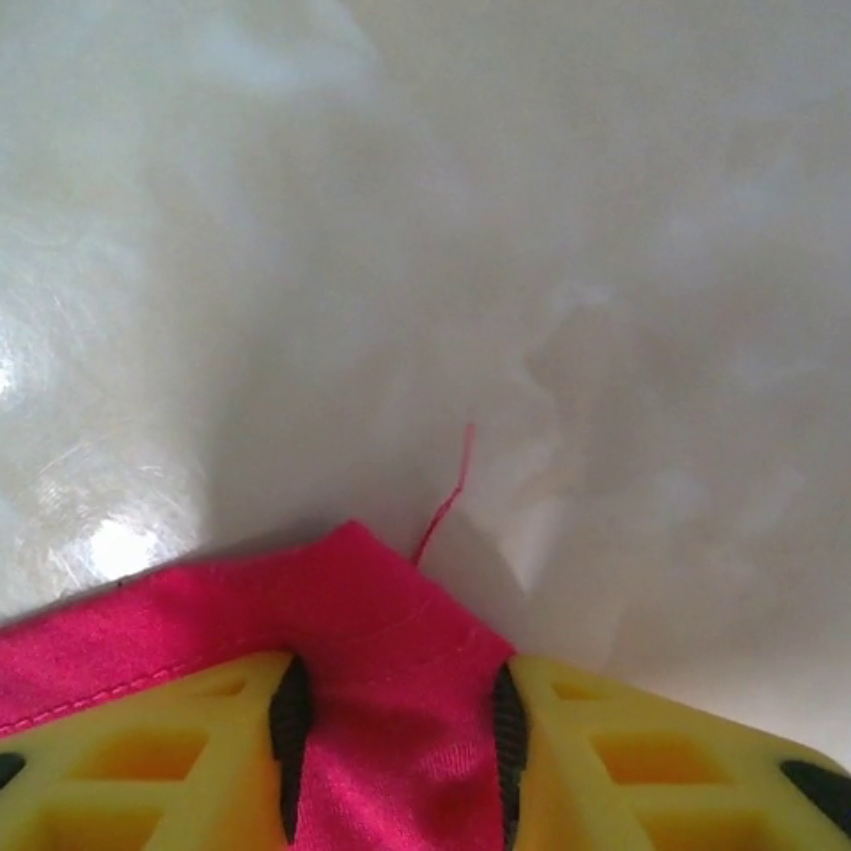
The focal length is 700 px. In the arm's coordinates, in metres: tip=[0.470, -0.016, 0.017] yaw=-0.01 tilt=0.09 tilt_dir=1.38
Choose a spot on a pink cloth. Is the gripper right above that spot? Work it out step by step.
Pink cloth: at (401, 775)
Spot straight below the gripper: (402, 685)
Offset right in the picture ≈ 0.000 m
Offset up in the picture ≈ -0.012 m
Picture right, in the arm's axes = (cos(yaw), sin(yaw)) = (cos(-0.01), sin(-0.01)) = (1.000, -0.010)
Picture up, in the arm's axes = (-sin(yaw), cos(yaw)) = (0.010, 1.000)
Move = offset right × picture right + offset up × picture up = 0.000 × (1.000, -0.010) + (-0.012) × (0.010, 1.000) = (0.000, -0.012) m
Target = tip + move = (0.470, -0.016) + (0.000, -0.012) = (0.470, -0.028) m
Length of the move = √(0.000² + (-0.012)²) = 0.012 m
Lined up (within 0.02 m)? 0.012 < 0.02, so yes
